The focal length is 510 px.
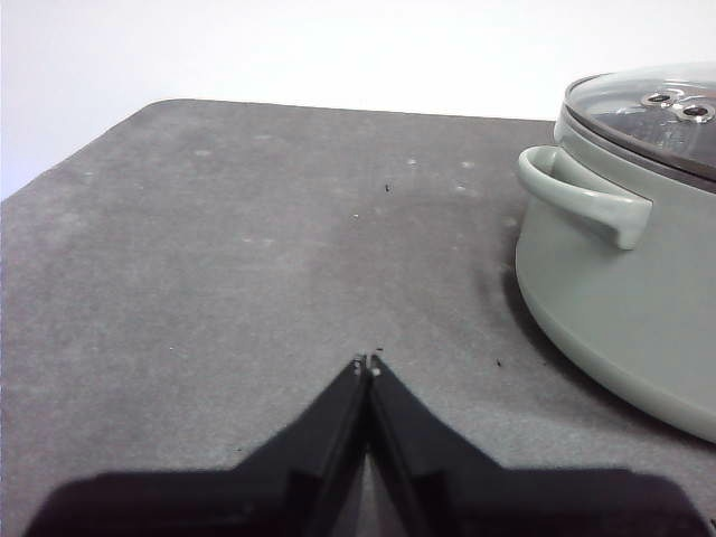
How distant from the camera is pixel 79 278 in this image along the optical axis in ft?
1.199

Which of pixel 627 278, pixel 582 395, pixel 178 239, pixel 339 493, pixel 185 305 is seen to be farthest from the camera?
pixel 178 239

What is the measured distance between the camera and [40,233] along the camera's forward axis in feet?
1.363

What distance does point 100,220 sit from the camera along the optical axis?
1.431ft

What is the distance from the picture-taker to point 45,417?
261 mm

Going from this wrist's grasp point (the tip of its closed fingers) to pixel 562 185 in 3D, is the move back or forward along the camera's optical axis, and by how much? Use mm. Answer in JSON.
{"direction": "forward", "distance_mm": 104}

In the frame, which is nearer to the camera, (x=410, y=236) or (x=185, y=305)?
(x=185, y=305)

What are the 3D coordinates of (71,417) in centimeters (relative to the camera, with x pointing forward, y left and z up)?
(26.2, 15.2, -7.7)

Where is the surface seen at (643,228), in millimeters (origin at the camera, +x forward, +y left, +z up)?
(229, -125, 18)

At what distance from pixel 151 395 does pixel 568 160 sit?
0.839 feet

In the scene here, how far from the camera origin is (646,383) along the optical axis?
254 mm

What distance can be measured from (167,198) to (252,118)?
259 mm

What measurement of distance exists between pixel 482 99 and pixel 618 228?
22.53 inches

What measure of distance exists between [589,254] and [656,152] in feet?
0.189

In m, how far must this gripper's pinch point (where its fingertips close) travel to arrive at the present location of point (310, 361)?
0.176

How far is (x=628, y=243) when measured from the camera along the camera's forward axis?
23.6cm

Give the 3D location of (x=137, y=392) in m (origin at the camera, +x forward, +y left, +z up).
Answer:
(0.278, 0.125, -0.067)

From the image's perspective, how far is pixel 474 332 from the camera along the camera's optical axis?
33.1cm

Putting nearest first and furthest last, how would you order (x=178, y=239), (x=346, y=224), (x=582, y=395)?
(x=582, y=395), (x=178, y=239), (x=346, y=224)

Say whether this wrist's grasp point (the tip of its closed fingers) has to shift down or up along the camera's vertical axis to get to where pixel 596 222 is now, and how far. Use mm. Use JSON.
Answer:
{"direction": "up", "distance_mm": 49}

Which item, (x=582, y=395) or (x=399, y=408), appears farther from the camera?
(x=582, y=395)

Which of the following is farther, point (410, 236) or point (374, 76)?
point (374, 76)

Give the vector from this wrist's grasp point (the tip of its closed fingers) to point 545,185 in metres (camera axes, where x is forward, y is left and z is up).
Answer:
(0.108, -0.085, 0.067)

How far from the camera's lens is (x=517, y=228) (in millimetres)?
453

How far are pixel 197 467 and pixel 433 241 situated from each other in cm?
26.2

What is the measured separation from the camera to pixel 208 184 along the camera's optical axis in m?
0.510

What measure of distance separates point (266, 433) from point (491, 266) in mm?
222
